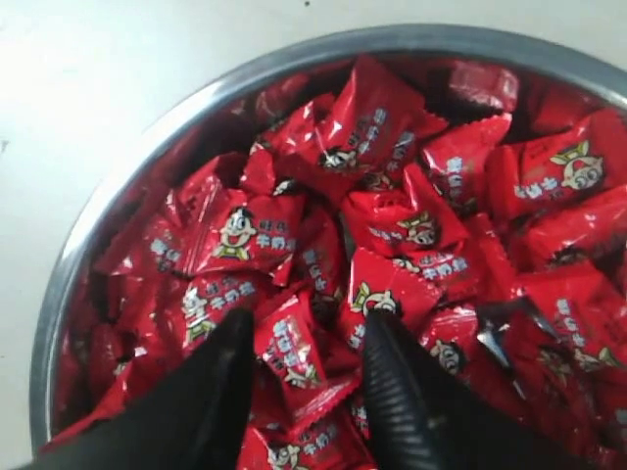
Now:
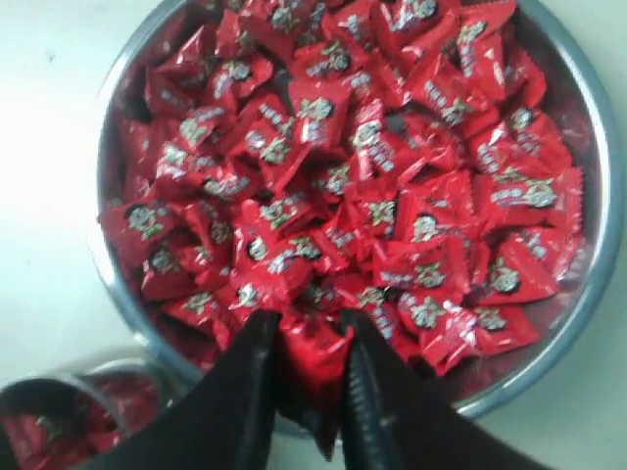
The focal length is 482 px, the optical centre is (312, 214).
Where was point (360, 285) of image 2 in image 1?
out of view
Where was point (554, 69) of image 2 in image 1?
out of view
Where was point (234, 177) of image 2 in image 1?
hidden
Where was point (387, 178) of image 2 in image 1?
hidden
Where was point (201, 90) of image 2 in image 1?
hidden
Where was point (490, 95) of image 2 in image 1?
out of view
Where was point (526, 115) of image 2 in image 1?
out of view
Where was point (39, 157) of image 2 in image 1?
out of view
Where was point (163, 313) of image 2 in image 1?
out of view
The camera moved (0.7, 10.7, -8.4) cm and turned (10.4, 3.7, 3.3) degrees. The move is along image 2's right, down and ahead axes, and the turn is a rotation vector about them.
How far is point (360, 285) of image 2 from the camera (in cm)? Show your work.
Match in image 1: out of view, so can't triangulate
Estimated depth: about 23.0 cm
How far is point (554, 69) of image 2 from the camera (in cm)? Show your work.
Match in image 1: out of view, so can't triangulate
Estimated depth: about 21.6 cm
